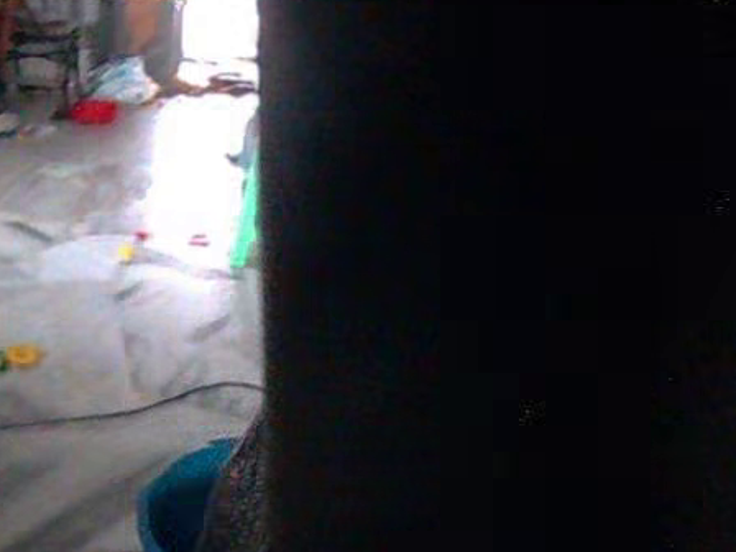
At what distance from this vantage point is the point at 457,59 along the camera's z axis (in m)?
0.048

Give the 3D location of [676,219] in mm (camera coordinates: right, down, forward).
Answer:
(23, -4, 52)

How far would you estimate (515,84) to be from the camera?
4.9 centimetres

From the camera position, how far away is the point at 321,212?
0.165 ft

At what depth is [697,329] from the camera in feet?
0.181

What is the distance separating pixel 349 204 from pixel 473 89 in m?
0.012

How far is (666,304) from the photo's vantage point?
0.179 ft

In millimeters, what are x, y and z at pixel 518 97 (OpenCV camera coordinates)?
(11, -13, 49)

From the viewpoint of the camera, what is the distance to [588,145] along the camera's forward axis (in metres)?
0.050

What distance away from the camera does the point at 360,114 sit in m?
0.049

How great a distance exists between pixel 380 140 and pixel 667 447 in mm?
36

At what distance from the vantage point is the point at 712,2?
0.048 meters

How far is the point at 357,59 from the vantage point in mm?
48

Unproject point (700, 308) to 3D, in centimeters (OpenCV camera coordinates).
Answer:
(2.6, 0.3, 5.5)
